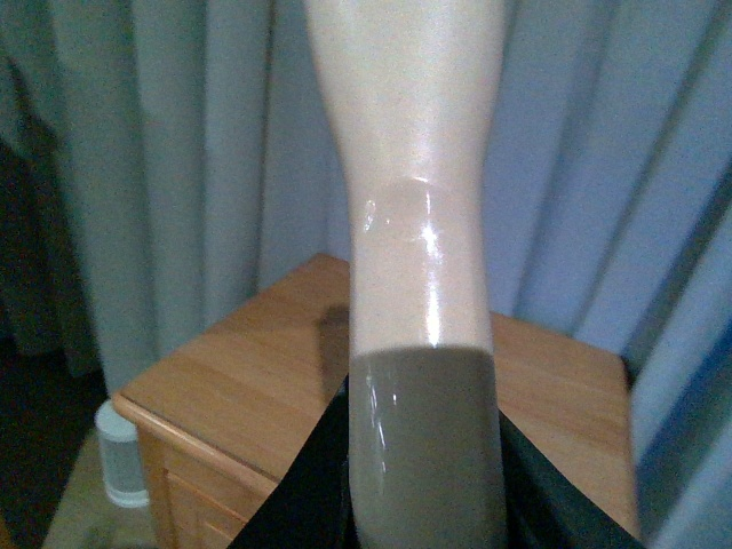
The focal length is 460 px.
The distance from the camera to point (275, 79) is 62.1 centimeters.
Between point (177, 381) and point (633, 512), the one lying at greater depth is point (177, 381).
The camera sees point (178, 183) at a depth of 66.7 centimeters.
